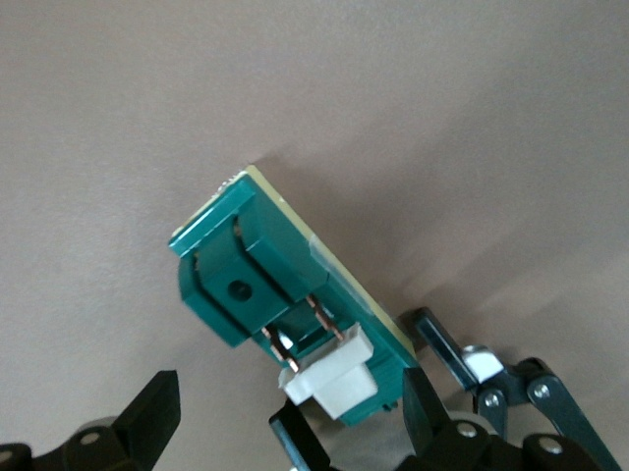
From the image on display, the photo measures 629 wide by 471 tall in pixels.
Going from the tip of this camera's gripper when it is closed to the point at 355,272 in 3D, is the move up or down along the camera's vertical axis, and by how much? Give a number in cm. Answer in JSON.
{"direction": "up", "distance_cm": 4.3}

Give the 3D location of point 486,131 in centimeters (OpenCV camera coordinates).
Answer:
(7.0, -4.4, 15.7)

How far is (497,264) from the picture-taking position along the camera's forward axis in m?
0.178

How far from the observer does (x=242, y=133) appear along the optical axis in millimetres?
161

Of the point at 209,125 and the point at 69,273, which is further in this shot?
the point at 69,273

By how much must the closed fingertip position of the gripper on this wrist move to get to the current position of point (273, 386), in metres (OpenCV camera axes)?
(-0.013, 0.022, 0.043)

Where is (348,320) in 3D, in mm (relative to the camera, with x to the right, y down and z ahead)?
(13, 34, 154)

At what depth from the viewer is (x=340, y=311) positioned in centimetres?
15.3

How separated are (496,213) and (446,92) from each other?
0.058 meters

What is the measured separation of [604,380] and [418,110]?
0.572 feet

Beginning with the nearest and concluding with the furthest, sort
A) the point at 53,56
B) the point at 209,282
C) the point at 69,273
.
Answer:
the point at 209,282 → the point at 53,56 → the point at 69,273

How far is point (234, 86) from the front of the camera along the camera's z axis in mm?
154

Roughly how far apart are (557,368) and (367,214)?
0.133 metres

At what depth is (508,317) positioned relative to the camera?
187 millimetres

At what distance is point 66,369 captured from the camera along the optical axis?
0.207m

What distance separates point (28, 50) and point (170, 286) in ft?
0.375

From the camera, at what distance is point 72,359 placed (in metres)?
0.205

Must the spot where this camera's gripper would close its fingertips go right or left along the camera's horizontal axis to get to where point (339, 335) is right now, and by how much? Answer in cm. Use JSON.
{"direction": "right", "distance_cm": 2.0}

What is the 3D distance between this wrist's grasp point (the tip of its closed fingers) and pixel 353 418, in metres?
0.037

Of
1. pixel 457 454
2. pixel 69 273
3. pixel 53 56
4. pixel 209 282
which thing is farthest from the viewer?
pixel 69 273

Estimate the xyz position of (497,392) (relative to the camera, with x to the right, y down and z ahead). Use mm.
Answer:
(79, 68, 164)

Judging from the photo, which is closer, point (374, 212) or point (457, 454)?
point (457, 454)

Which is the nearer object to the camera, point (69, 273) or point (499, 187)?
point (499, 187)

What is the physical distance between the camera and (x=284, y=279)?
5.22 inches

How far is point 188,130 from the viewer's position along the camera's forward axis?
0.161 metres

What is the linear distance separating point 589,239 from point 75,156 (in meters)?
0.234

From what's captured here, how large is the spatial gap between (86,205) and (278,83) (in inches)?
4.11
